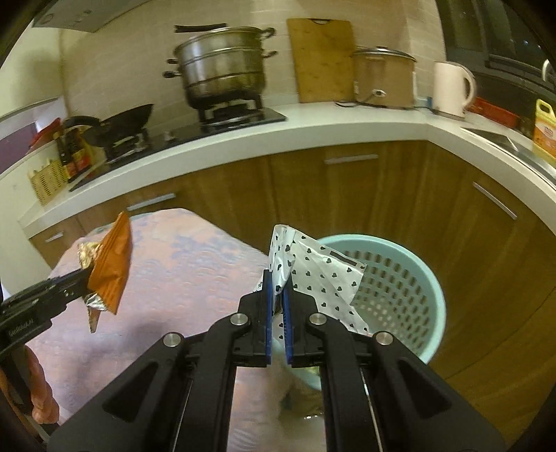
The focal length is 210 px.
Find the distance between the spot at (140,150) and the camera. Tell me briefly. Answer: Close to 19.0 inches.
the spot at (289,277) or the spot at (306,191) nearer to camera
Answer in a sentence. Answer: That's the spot at (289,277).
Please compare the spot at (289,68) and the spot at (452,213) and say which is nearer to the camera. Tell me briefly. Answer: The spot at (452,213), I think.
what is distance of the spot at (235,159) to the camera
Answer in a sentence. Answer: I'd estimate 17.1 inches.
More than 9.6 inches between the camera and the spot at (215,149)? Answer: yep
